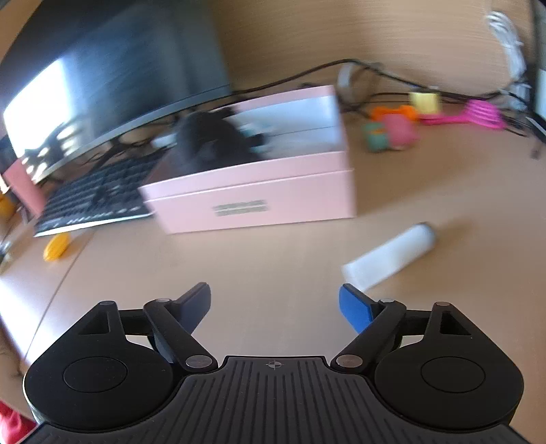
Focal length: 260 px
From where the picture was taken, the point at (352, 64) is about 30.6 centimetres away.
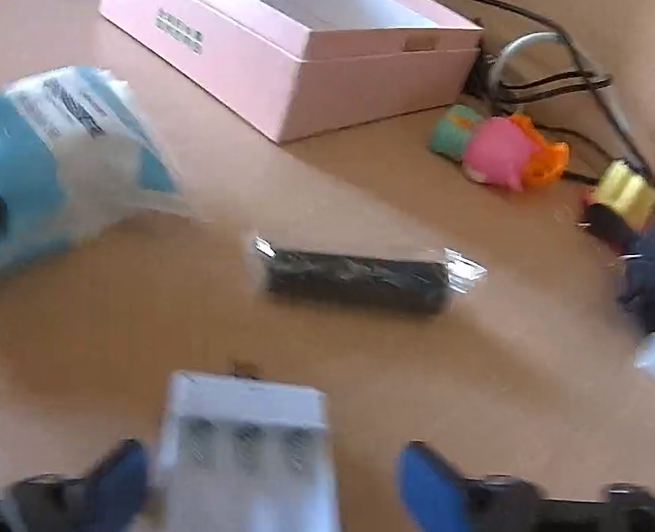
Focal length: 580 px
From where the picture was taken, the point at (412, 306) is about 23.8 centimetres away.
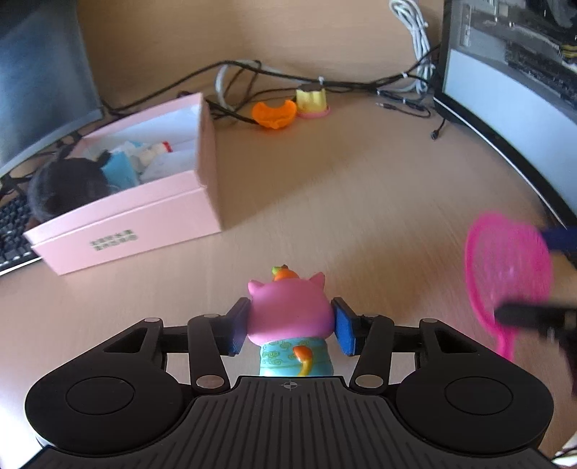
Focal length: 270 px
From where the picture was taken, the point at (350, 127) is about 33.9 centimetres away.
